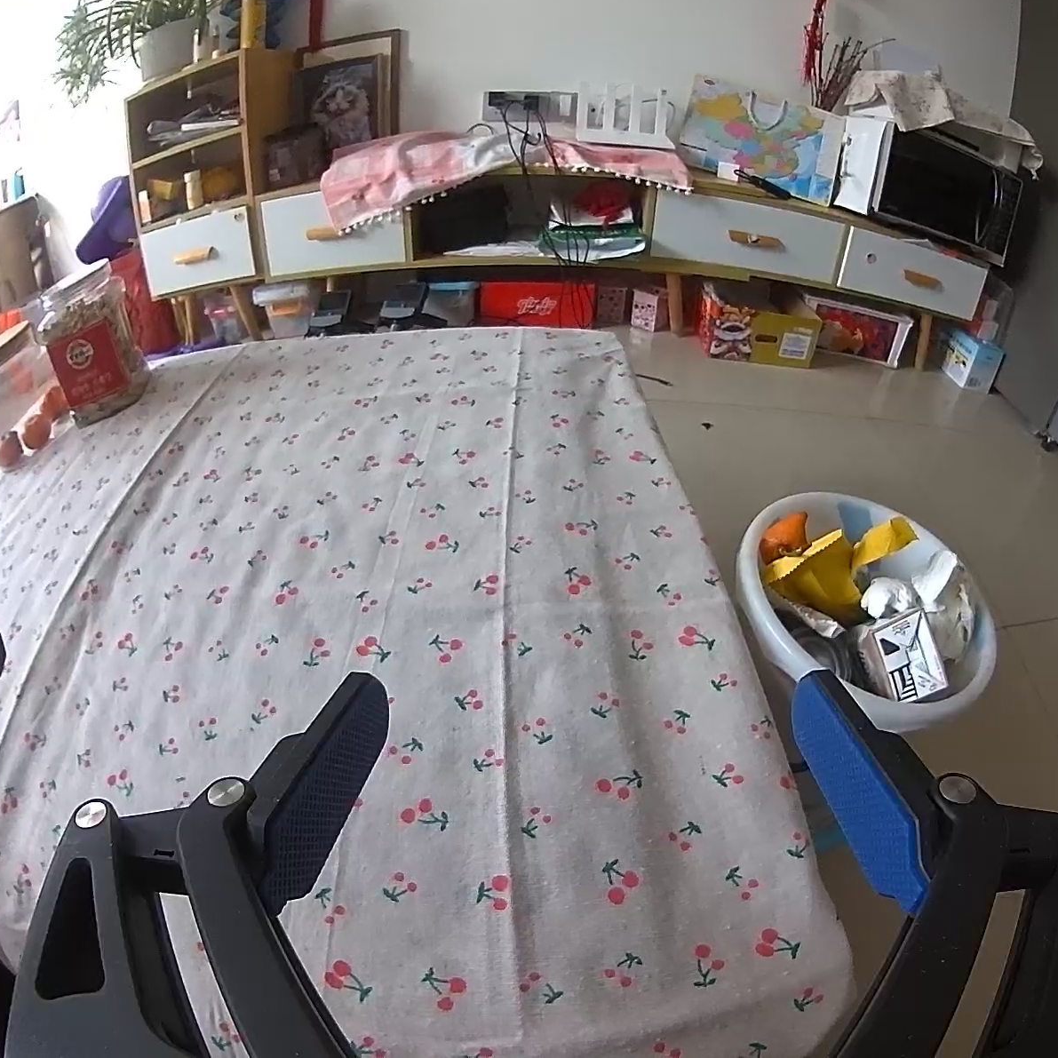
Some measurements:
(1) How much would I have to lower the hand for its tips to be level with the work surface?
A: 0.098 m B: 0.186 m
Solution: A
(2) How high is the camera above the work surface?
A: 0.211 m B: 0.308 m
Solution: A
